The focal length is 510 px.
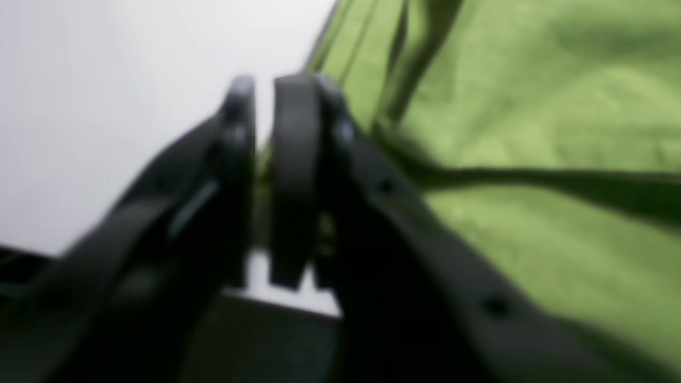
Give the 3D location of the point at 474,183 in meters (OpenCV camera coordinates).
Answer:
(0.036, -0.003, 0.144)

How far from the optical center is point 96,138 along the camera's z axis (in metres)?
0.131

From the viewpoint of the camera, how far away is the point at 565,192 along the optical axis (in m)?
0.151

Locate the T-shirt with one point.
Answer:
[601, 40]

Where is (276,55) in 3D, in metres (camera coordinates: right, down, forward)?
(-0.019, -0.040, 0.143)

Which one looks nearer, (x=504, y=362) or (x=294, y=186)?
(x=504, y=362)

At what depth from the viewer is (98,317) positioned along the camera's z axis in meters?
0.058

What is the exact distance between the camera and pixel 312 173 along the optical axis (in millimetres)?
96

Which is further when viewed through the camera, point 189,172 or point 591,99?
point 591,99

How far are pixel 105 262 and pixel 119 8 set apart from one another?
94 mm

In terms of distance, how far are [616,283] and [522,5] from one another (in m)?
0.085

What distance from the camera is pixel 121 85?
0.433 feet

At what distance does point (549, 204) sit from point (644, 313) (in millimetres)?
45

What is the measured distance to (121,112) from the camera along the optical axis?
132 mm

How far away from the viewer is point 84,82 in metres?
0.129

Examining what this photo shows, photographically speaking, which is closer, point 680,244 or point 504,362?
point 504,362

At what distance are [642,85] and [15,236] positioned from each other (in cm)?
18.3

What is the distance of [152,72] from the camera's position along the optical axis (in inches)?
5.28
